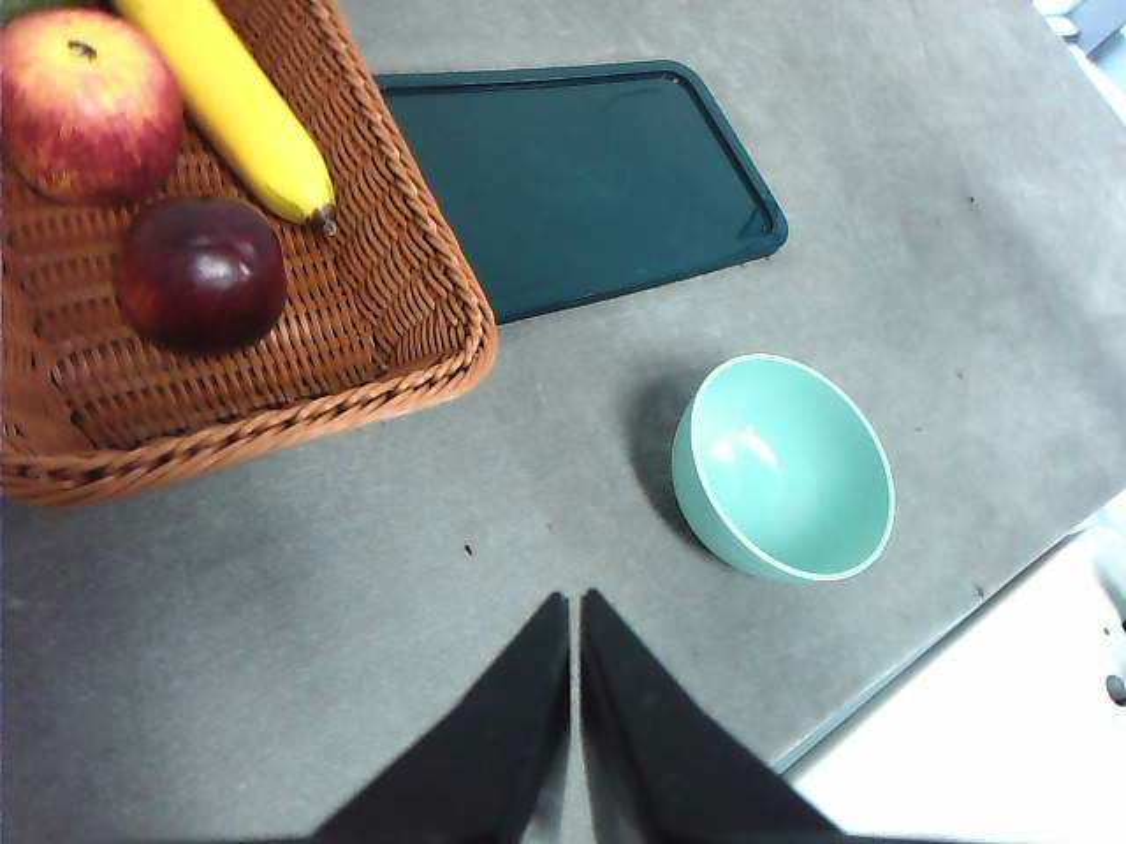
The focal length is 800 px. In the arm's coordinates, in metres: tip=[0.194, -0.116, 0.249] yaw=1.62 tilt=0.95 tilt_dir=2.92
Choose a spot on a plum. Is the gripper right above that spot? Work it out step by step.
Plum: pixel (203, 271)
Spot straight below the gripper: (368, 792)
Error right in the picture ≈ -0.094 m
Error up in the picture ≈ 0.165 m
Picture right, in the arm's axes = (cos(yaw), sin(yaw)) = (cos(1.62), sin(1.62)) = (-0.049, 0.999)
Picture up, in the arm's axes = (-sin(yaw), cos(yaw)) = (-0.999, -0.049)
Move = error right × picture right + error up × picture up = -0.094 × (-0.049, 0.999) + 0.165 × (-0.999, -0.049) = (-0.160, -0.102) m
Target = tip + move = (0.194, -0.116) + (-0.160, -0.102) = (0.034, -0.218) m
Distance to move = √((-0.160)² + (-0.102)²) = 0.190 m
Lined up (within 0.02 m)? 0.190 ≥ 0.02, so no
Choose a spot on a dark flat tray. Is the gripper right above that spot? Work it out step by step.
Dark flat tray: pixel (572, 176)
Spot straight below the gripper: (368, 792)
Error right in the picture ≈ 0.074 m
Error up in the picture ≈ 0.345 m
Picture right, in the arm's axes = (cos(yaw), sin(yaw)) = (cos(1.62), sin(1.62)) = (-0.049, 0.999)
Picture up, in the arm's axes = (-sin(yaw), cos(yaw)) = (-0.999, -0.049)
Move = error right × picture right + error up × picture up = 0.074 × (-0.049, 0.999) + 0.345 × (-0.999, -0.049) = (-0.348, 0.057) m
Target = tip + move = (0.194, -0.116) + (-0.348, 0.057) = (-0.154, -0.059) m
Distance to move = √((-0.348)² + 0.057²) = 0.353 m
Lined up (within 0.02 m)? 0.353 ≥ 0.02, so no
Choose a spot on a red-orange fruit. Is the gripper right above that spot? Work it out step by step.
Red-orange fruit: pixel (87, 104)
Spot straight below the gripper: (368, 792)
Error right in the picture ≈ -0.146 m
Error up in the picture ≈ 0.218 m
Picture right, in the arm's axes = (cos(yaw), sin(yaw)) = (cos(1.62), sin(1.62)) = (-0.049, 0.999)
Picture up, in the arm's axes = (-sin(yaw), cos(yaw)) = (-0.999, -0.049)
Move = error right × picture right + error up × picture up = -0.146 × (-0.049, 0.999) + 0.218 × (-0.999, -0.049) = (-0.211, -0.157) m
Target = tip + move = (0.194, -0.116) + (-0.211, -0.157) = (-0.017, -0.273) m
Distance to move = √((-0.211)² + (-0.157)²) = 0.263 m
Lined up (within 0.02 m)? 0.263 ≥ 0.02, so no
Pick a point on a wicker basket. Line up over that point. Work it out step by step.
Wicker basket: pixel (396, 336)
Spot straight below the gripper: (368, 792)
Error right in the picture ≈ -0.018 m (measured parallel to the ground, though from here the point appears right of the landing spot)
Error up in the picture ≈ 0.189 m
Picture right, in the arm's axes = (cos(yaw), sin(yaw)) = (cos(1.62), sin(1.62)) = (-0.049, 0.999)
Picture up, in the arm's axes = (-sin(yaw), cos(yaw)) = (-0.999, -0.049)
Move = error right × picture right + error up × picture up = -0.018 × (-0.049, 0.999) + 0.189 × (-0.999, -0.049) = (-0.188, -0.027) m
Target = tip + move = (0.194, -0.116) + (-0.188, -0.027) = (0.006, -0.143) m
Distance to move = √((-0.188)² + (-0.027)²) = 0.190 m
Lined up before the move (within 0.02 m)? 0.190 ≥ 0.02, so no
